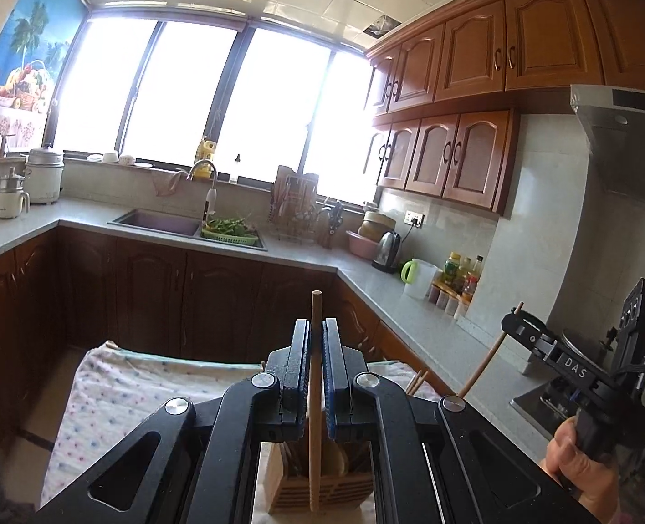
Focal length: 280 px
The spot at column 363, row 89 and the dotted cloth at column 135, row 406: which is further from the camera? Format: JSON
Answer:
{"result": "spot at column 363, row 89"}
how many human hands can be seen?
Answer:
just one
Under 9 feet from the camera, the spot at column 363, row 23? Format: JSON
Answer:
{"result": true}
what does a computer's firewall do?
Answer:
filters network traffic
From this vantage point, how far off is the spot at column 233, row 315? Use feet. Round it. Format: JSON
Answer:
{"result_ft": 4}
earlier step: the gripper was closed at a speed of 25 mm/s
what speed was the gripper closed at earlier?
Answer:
25 mm/s
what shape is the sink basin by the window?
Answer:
roughly rectangular
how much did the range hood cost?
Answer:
can't tell from the photo
